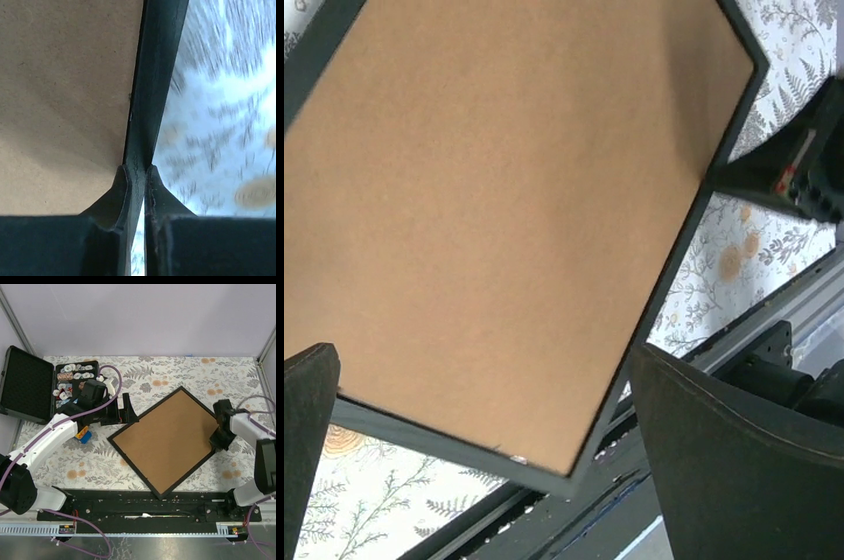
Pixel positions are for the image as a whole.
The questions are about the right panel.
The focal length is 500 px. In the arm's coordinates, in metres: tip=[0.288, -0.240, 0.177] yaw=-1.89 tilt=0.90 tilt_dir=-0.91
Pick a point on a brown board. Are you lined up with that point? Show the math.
Brown board: at (461, 211)
Going straight down, the gripper lands at: (326, 280)
Error right in the picture ≈ 0.086 m
Error up in the picture ≈ 0.037 m
Picture right, in the arm's axes = (cos(yaw), sin(yaw)) = (cos(-1.89), sin(-1.89)) = (-0.314, -0.949)
Picture up, in the arm's axes = (-sin(yaw), cos(yaw)) = (0.949, -0.314)
Move = error right * picture right + error up * picture up = 0.086 * (-0.314, -0.949) + 0.037 * (0.949, -0.314) = (0.008, -0.093) m
Target = tip + move = (0.288, -0.240) + (0.008, -0.093) = (0.296, -0.333) m
Length of the move = sqrt(0.008^2 + (-0.093)^2) = 0.093 m
Lined up (within 0.02 m)? 0.093 >= 0.02, so no
